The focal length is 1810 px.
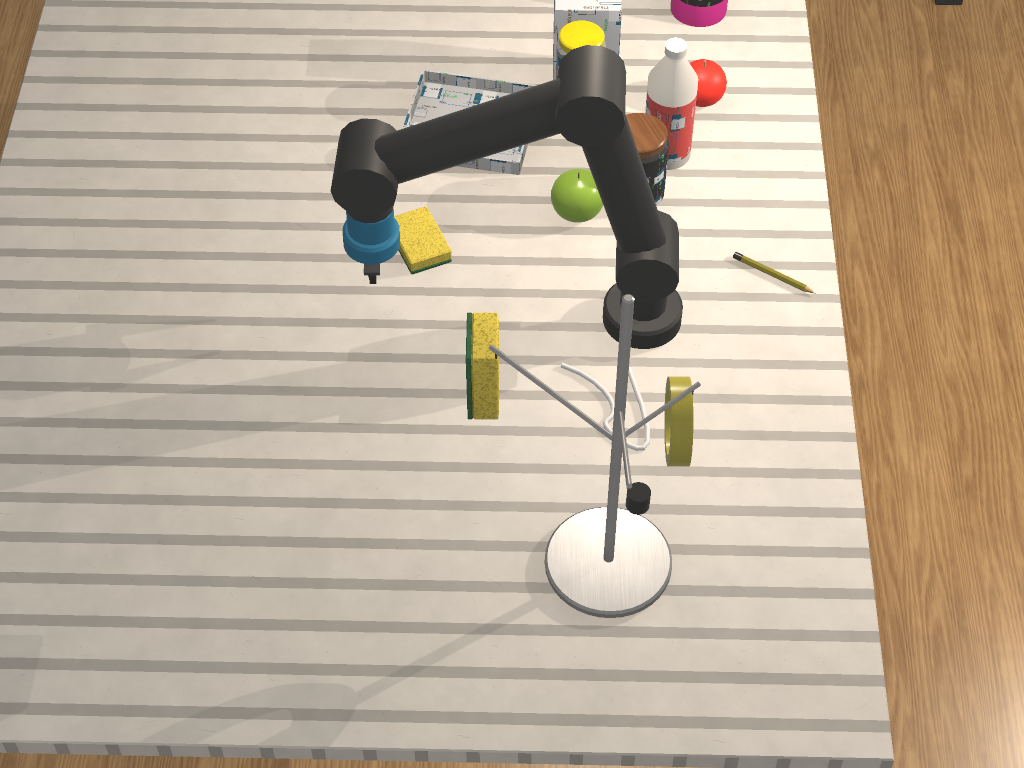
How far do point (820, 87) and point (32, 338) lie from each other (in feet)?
6.155

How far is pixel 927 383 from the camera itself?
3.210 metres

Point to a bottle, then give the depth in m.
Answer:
(674, 100), 2.497 m

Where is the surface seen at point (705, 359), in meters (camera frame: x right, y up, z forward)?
(0.255, 0.032, 2.386)

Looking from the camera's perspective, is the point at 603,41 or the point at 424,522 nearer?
the point at 424,522

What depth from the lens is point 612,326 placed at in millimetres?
2387

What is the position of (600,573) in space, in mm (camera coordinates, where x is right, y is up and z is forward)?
(106, -227, 2165)

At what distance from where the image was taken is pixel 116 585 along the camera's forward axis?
2.172m

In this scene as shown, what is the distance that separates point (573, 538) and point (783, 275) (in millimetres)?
521

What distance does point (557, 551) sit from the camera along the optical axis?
7.166ft

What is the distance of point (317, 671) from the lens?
2.099m

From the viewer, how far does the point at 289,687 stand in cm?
208.6

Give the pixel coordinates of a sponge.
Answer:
(482, 366)

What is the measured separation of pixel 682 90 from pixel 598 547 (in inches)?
26.96

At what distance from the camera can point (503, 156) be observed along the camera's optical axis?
2.616 m

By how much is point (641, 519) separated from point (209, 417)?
572 millimetres

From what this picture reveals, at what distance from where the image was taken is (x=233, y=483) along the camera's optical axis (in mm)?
2264

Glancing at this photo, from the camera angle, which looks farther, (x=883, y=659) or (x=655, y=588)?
(x=883, y=659)

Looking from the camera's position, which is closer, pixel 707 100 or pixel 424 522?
pixel 424 522
